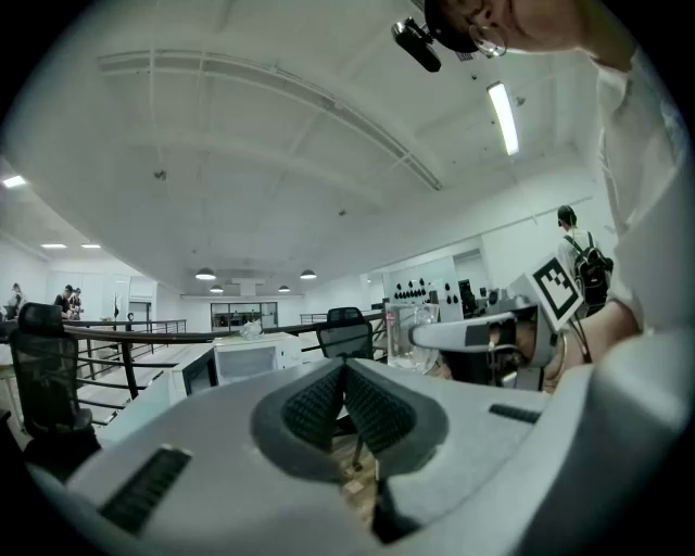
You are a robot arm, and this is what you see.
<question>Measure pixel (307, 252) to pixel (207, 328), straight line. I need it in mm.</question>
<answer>roughly 5666 millimeters</answer>
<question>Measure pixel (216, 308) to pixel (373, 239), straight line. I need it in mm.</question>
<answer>roughly 7117 millimeters</answer>
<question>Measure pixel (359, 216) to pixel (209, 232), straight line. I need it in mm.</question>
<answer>roughly 4408 millimeters</answer>
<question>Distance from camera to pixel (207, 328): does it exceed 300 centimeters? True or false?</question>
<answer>true</answer>
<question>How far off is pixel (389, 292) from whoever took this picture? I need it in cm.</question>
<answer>roughly 634.3 centimeters</answer>
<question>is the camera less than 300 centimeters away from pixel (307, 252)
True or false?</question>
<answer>false</answer>
